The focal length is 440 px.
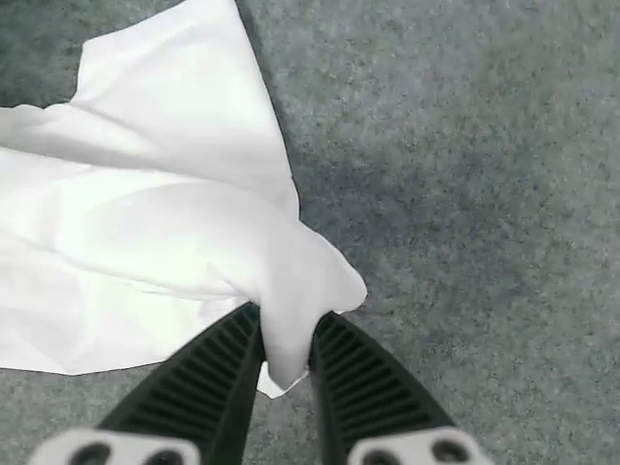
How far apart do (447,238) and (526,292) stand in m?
0.066

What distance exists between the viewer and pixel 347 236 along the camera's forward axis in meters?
0.270

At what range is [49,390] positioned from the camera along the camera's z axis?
247mm

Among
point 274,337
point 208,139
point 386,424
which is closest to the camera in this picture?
point 386,424

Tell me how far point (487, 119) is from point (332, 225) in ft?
0.397

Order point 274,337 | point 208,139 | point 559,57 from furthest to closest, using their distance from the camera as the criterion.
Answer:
point 559,57 → point 208,139 → point 274,337

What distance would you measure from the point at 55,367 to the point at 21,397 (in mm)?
45

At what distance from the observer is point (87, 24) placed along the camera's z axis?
24.2 cm

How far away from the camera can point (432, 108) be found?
27.6 centimetres

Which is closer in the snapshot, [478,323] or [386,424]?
[386,424]

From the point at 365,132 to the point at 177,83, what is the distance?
11.2 cm

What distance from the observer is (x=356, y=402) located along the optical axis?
3.50 inches

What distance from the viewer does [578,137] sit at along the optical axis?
0.292 m

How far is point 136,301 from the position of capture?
8.28 inches

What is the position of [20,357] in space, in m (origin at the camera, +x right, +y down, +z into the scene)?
(-0.144, 0.065, 0.223)

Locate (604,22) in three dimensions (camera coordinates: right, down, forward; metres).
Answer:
(0.201, -0.138, 0.293)

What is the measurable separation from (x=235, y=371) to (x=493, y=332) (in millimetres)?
236

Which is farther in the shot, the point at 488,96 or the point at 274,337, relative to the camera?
the point at 488,96

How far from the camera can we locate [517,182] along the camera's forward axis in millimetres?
287

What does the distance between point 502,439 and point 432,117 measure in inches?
8.45

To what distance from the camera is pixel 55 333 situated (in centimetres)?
21.4

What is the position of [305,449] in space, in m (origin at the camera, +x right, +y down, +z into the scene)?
(0.000, 0.136, 0.271)

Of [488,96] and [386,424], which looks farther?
[488,96]
